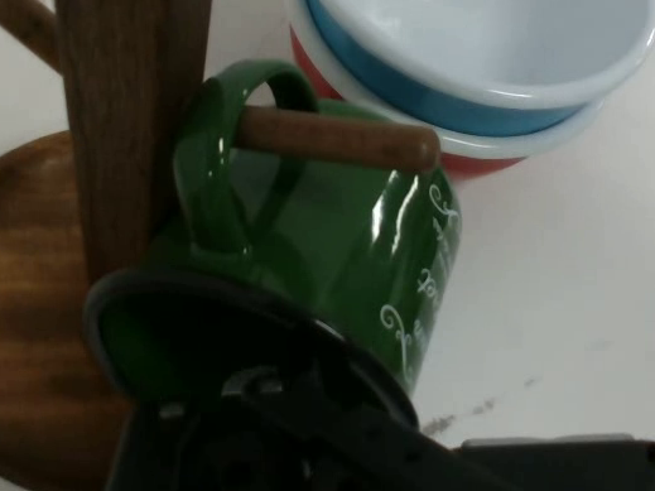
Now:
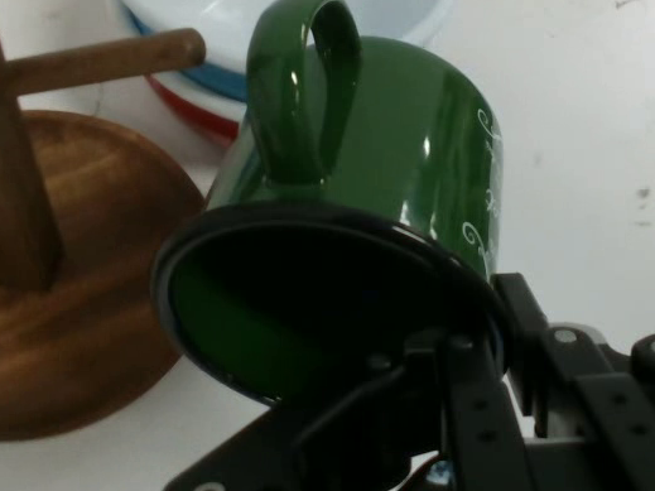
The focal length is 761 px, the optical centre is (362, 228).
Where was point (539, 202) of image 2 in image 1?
out of view
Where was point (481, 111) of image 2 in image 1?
moved
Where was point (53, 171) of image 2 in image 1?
hidden
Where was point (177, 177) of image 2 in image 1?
hidden
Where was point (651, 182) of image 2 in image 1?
out of view
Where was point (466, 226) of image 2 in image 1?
moved
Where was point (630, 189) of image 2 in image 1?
out of view
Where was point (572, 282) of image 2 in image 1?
out of view
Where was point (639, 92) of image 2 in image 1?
out of view
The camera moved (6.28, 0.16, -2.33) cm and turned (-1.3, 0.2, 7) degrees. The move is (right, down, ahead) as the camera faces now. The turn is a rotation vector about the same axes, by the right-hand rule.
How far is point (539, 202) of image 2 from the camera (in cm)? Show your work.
In image 1: out of view, so can't triangulate
Estimated depth: about 40.8 cm
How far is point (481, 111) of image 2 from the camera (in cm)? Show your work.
In image 1: it moved, so can't triangulate
Estimated depth: about 20.8 cm
